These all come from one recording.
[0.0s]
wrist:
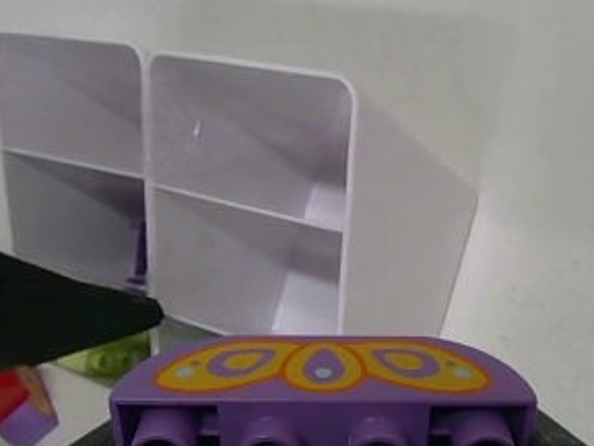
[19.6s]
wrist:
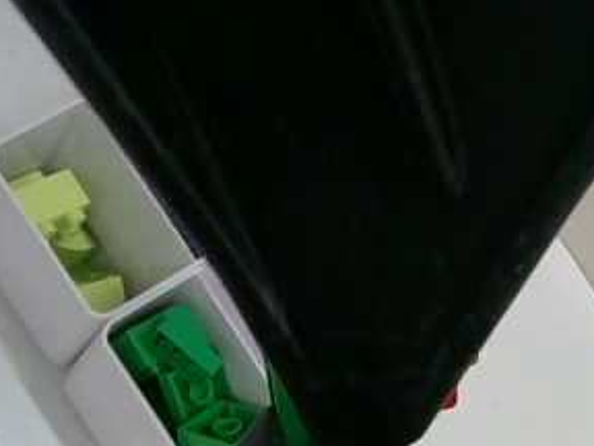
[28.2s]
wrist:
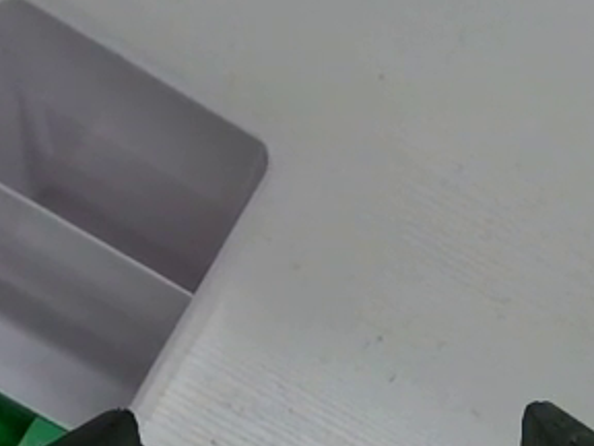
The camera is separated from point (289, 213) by three hundred ninety-one millimetres.
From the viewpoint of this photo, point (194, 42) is four hundred fifteen millimetres away.
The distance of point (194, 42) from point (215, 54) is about eleven millimetres.
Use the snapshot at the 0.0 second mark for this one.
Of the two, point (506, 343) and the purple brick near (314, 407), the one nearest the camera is the purple brick near (314, 407).
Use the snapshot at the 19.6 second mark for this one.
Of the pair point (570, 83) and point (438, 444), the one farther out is point (438, 444).
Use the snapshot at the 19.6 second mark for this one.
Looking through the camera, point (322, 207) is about eighty millimetres away.
